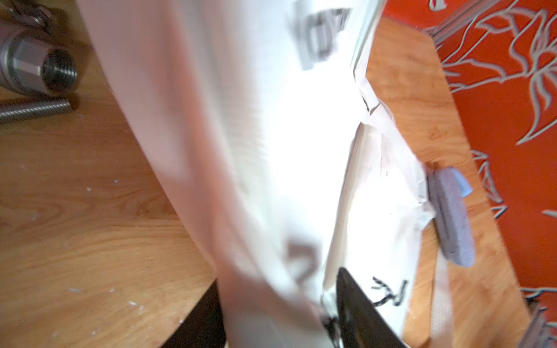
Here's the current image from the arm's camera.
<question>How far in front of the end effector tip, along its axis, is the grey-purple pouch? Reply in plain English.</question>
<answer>Close to 202 millimeters.</answer>
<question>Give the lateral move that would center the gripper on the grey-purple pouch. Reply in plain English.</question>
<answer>Around 298 millimeters right.</answer>
